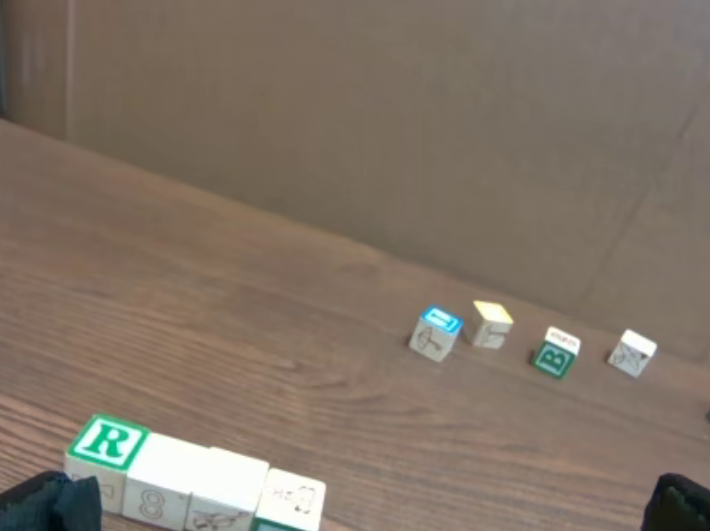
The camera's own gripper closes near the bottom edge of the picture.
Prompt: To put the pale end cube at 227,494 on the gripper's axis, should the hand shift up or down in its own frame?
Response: down

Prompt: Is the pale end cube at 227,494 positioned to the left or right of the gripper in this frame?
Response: left

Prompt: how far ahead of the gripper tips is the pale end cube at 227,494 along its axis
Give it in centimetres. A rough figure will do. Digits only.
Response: 12

